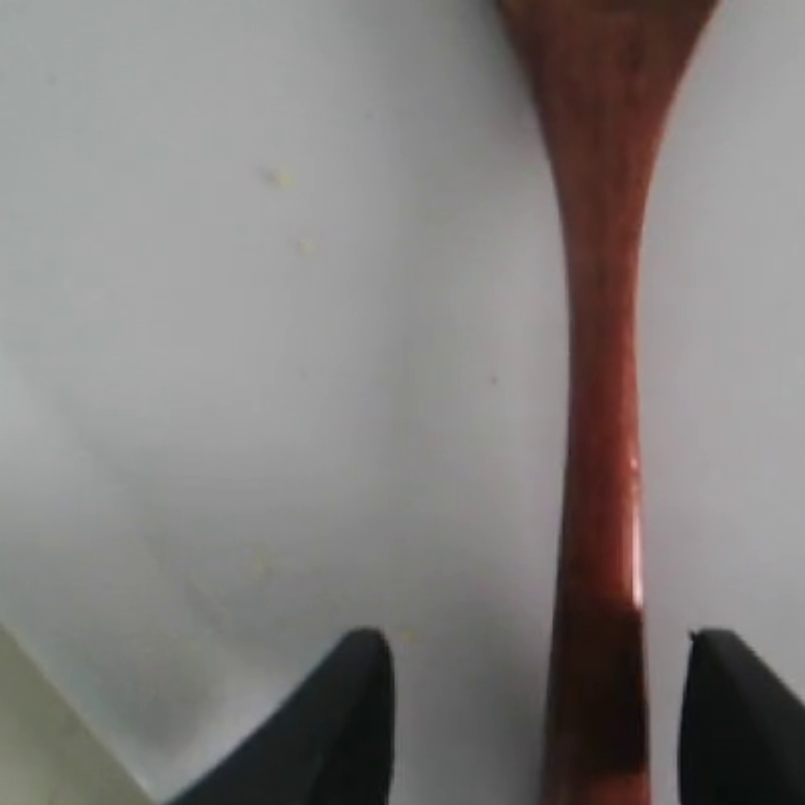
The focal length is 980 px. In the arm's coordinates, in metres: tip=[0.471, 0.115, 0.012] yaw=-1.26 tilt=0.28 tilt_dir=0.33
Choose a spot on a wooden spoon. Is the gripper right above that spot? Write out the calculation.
Wooden spoon: at (603, 61)
Where the gripper would land: (544, 687)
Offset right in the image ≈ 0.006 m
Offset up in the image ≈ 0.078 m
Image right, in the arm's axes = (cos(yaw), sin(yaw)) = (cos(-1.26), sin(-1.26)) = (0.306, -0.952)
Image up, in the arm's axes = (-sin(yaw), cos(yaw)) = (0.952, 0.306)
Move = offset right * image right + offset up * image up = 0.006 * (0.306, -0.952) + 0.078 * (0.952, 0.306) = (0.076, 0.018) m
New position = tip + move = (0.471, 0.115) + (0.076, 0.018) = (0.547, 0.133) m
Distance to move = sqrt(0.076^2 + 0.018^2) = 0.078 m
Lined up (within 0.02 m)? 0.078 >= 0.02, so no
